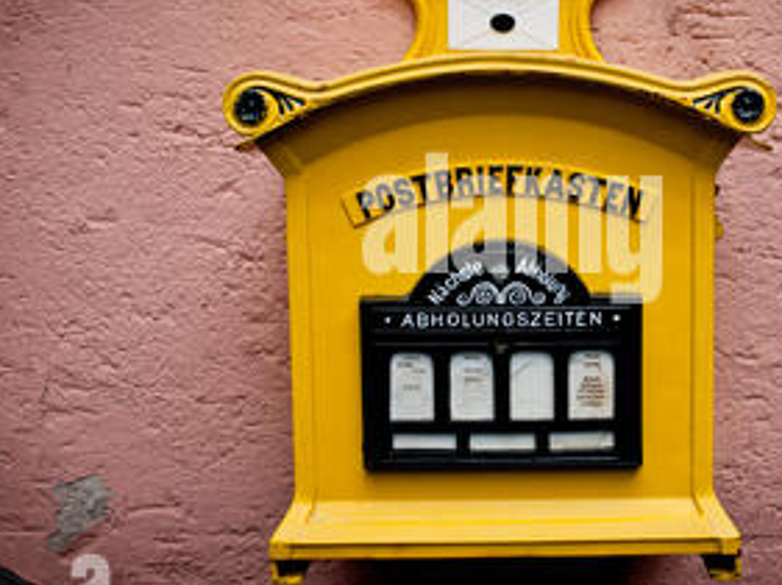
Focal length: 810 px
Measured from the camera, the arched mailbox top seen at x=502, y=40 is 83 centimetres away.
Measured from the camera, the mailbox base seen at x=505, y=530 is 67 centimetres away.
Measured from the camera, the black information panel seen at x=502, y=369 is 67 centimetres away.
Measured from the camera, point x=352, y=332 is 68 centimetres away.
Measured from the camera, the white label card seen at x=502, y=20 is 83 centimetres away.
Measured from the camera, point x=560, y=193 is 68 centimetres away.
